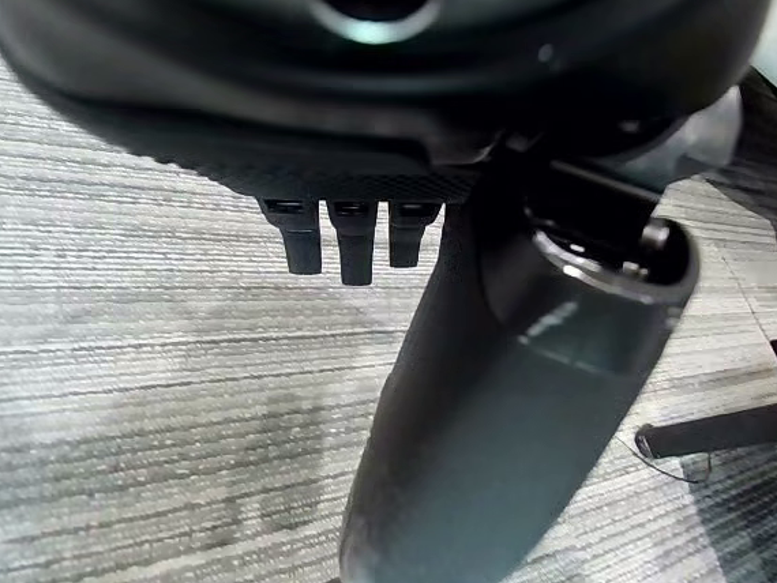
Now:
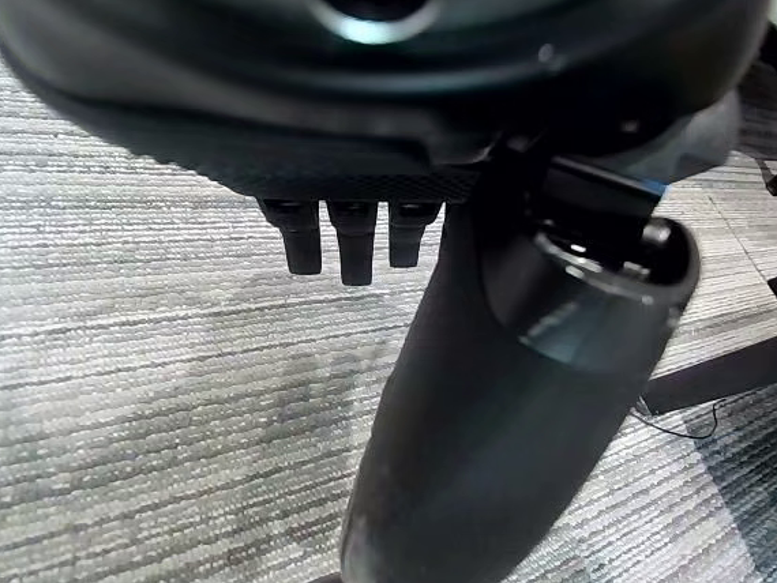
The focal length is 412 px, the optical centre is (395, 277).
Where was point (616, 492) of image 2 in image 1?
[617, 523]
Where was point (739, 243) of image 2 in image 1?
[747, 302]
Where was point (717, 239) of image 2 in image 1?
[727, 297]
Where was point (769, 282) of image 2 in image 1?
[772, 342]
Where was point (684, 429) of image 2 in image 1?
[681, 473]
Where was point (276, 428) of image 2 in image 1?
[340, 439]
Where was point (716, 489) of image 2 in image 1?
[704, 529]
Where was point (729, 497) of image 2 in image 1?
[716, 538]
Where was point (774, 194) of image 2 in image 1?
out of view
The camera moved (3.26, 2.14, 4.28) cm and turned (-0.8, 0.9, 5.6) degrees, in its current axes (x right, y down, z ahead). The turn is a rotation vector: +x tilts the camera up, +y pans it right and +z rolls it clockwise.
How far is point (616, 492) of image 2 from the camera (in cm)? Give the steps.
Match in image 1: (617, 523)
Lens distortion: small
With the camera's turn undone = (617, 523) rotated by (0.8, -0.9, -5.6) degrees = (629, 491)
Shift in x = 629 - 616 = 13 px
Pixels from centre = 629 - 395 = 234 px
Depth = (focal length * move right - pixels from centre * move ahead) / shift = (412 * 3.26 - 234 * 4.28) / 13 = (1343.12 - 1001.52) / 13 = 341.6 / 13 = 26.3 cm
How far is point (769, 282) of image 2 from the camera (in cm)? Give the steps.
Match in image 1: (772, 342)
Lens distortion: small
With the camera's turn undone = (772, 342) rotated by (0.8, -0.9, -5.6) degrees = (764, 299)
Shift in y = 299 - 282 = 17 px
Pixels from centre = 299 - 277 = 22 px
Depth = (focal length * move down - pixels from centre * move ahead) / shift = (412 * 2.14 - 22 * 4.28) / 17 = (881.68 - 94.16) / 17 = 787.52 / 17 = 46.3 cm
